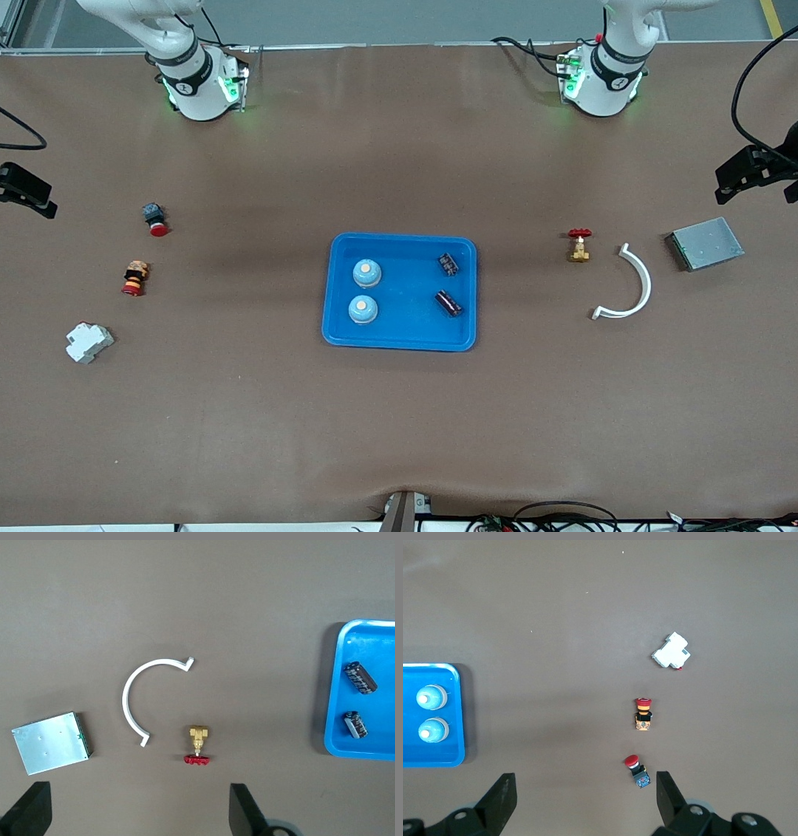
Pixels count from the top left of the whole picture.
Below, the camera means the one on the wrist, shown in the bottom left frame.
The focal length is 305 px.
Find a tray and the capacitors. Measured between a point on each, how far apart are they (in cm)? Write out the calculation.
Tray: pixel (368, 751), depth ~ 58.1 cm
Capacitors: pixel (360, 675), depth ~ 56.1 cm
Difference across the image ~ 14.9 cm
Depth difference = 58.1 - 56.1 = 2.0 cm
Distance = sqrt(difference across the image**2 + depth difference**2) = sqrt(14.9**2 + 2.0**2) = 15.0 cm
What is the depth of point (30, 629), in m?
0.604
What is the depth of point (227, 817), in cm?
63.7
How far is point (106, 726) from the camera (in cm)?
62.2
